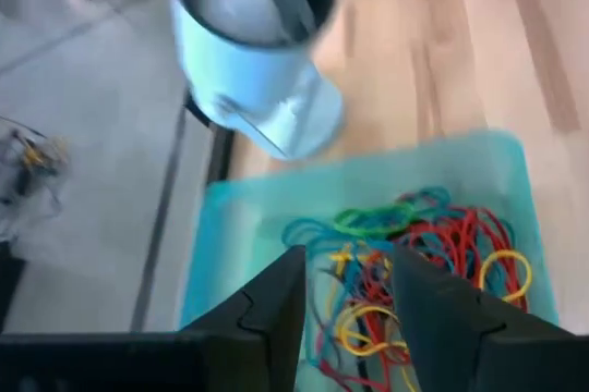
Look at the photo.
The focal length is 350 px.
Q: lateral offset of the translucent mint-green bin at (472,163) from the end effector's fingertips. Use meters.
0.10 meters right
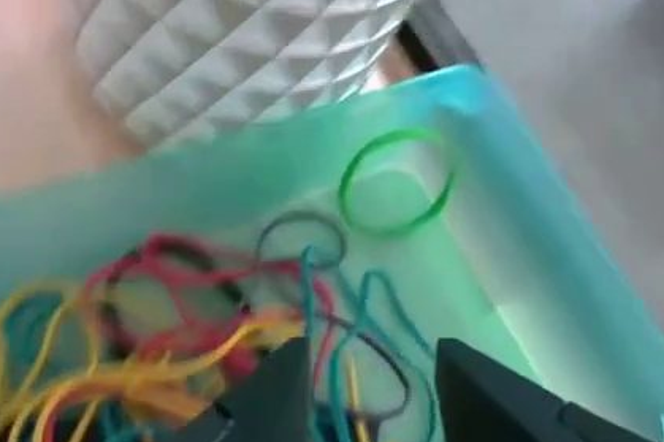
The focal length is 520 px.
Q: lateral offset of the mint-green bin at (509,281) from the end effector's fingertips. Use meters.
0.08 meters right
